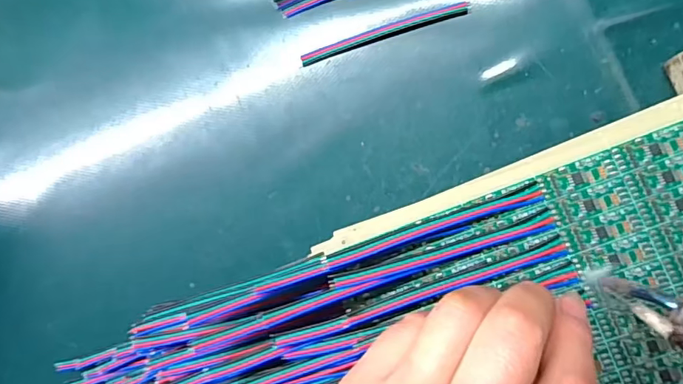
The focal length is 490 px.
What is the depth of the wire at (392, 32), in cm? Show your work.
Edges: (301, 59), (470, 5)
True size ≈ 9.8 cm
Size in pixels = √((470 - 301)² + (59 - 5)²) = 177 px
Depth = focal length × true size / size in pixels = 490 × 9.8 / 177 = 27.1 cm
